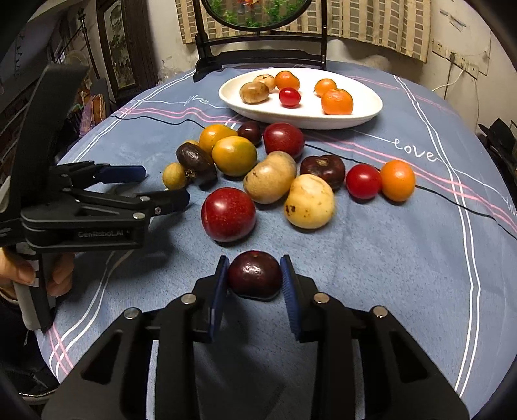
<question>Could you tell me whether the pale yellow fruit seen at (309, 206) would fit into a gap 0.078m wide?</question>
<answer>Yes.</answer>
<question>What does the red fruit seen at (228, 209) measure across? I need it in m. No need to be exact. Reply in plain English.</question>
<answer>roughly 0.04m</answer>
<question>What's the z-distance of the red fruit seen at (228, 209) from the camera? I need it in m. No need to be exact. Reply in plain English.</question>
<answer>Close to 0.12m.</answer>
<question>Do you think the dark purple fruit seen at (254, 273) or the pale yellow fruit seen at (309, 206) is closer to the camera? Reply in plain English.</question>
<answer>The dark purple fruit sits closer.</answer>
